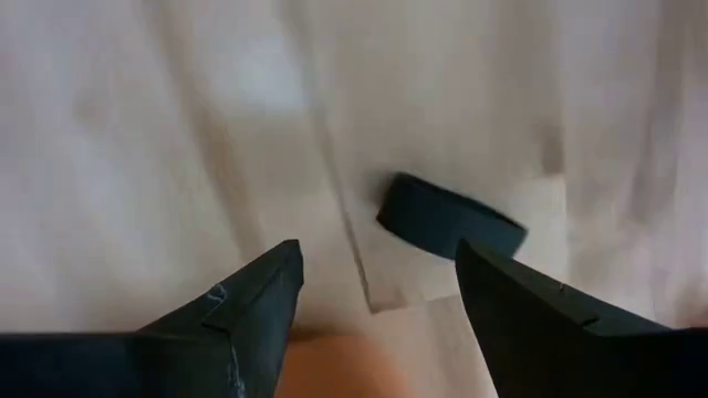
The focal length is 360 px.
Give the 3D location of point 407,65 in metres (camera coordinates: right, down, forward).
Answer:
(0.019, -0.045, 0.125)

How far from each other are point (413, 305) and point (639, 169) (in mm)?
106

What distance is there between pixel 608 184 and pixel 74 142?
20.5cm

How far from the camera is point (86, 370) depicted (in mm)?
34

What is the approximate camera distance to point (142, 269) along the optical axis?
0.486 feet

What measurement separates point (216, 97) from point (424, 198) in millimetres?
81

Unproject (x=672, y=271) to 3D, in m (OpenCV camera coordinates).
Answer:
(0.141, 0.033, 0.157)

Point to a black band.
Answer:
(449, 217)

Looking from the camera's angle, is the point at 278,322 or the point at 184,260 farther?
the point at 184,260

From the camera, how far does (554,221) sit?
5.79 inches

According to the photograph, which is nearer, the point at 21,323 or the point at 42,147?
the point at 42,147

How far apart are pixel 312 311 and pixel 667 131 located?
15.9 cm

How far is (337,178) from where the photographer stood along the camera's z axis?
138mm

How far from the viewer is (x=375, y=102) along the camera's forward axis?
129 mm

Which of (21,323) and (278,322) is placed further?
(21,323)

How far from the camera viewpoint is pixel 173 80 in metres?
0.124

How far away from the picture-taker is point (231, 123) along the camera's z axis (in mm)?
130

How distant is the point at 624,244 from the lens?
0.497 feet
